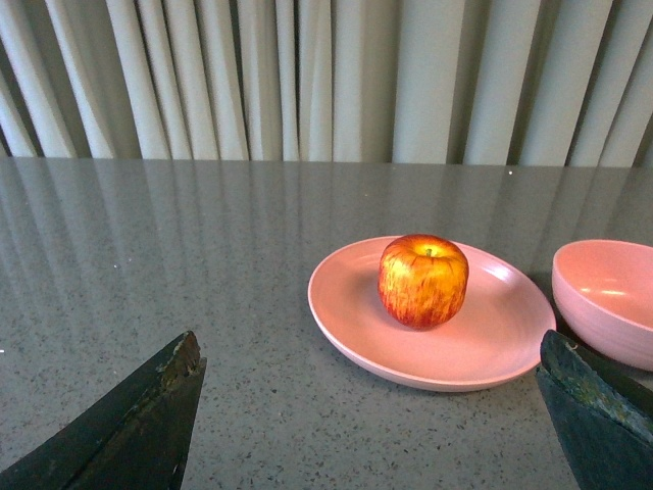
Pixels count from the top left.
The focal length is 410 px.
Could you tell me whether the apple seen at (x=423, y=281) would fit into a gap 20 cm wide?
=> Yes
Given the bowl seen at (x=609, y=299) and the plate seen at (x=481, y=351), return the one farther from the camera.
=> The bowl
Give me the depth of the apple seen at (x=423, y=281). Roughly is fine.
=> About 29 cm
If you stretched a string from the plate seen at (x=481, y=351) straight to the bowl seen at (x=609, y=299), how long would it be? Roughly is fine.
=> About 15 cm
